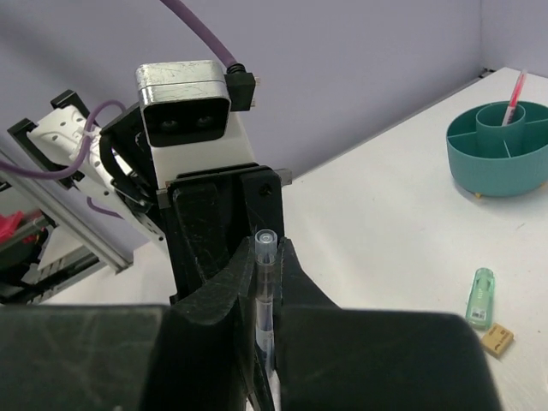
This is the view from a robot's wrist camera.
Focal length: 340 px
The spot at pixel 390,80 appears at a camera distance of 791 mm.
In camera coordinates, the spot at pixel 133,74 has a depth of 606 mm.
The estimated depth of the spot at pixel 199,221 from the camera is 173 mm.
